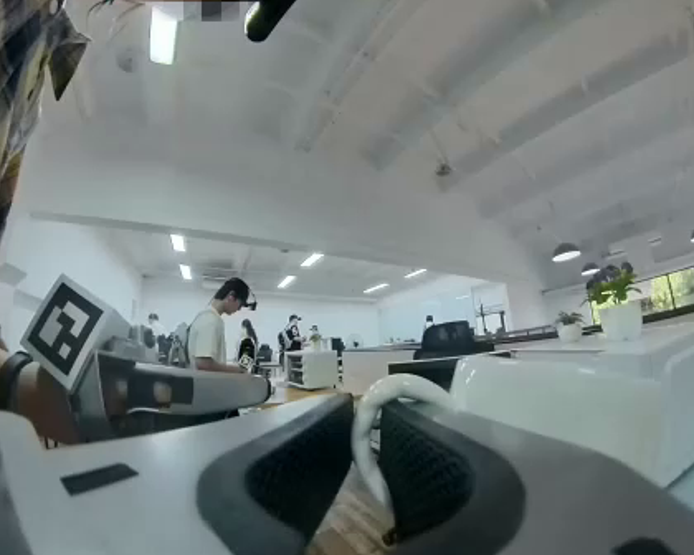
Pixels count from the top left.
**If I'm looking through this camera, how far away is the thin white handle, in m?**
0.10

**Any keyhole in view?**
no

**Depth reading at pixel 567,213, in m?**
3.82

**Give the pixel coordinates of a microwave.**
not in view

